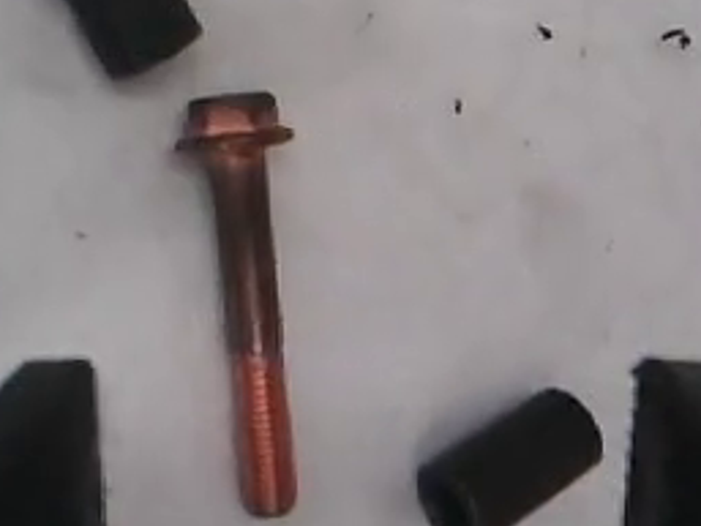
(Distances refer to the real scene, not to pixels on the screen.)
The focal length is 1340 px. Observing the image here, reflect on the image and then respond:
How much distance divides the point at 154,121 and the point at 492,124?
0.077m

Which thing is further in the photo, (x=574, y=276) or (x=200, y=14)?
(x=574, y=276)

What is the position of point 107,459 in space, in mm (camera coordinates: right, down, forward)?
(-41, 33, 234)

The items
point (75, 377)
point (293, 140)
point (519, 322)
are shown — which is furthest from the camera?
point (519, 322)

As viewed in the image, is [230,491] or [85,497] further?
[230,491]

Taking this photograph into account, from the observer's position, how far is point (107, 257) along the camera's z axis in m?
0.234

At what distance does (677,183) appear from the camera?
1.011 ft

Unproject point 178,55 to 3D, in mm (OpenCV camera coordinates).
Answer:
(-31, -37, 241)

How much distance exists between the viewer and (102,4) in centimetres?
22.2

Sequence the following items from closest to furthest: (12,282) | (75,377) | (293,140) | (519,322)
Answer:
(75,377), (12,282), (293,140), (519,322)

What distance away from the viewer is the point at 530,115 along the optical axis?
0.937 feet

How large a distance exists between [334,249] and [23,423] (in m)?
0.158

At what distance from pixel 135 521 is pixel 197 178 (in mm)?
60

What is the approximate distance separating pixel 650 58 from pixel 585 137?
0.028 meters

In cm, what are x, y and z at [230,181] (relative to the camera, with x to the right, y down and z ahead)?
(-2.1, -1.4, 23.8)

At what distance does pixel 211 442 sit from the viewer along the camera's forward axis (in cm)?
24.5

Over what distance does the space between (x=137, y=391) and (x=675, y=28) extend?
6.04 inches

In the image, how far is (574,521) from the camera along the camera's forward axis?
0.290 meters

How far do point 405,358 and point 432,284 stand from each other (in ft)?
0.052

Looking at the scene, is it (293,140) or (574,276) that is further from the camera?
(574,276)

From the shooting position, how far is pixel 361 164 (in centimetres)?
26.2

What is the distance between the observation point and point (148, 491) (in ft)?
0.782

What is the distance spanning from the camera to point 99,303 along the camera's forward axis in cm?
23.3
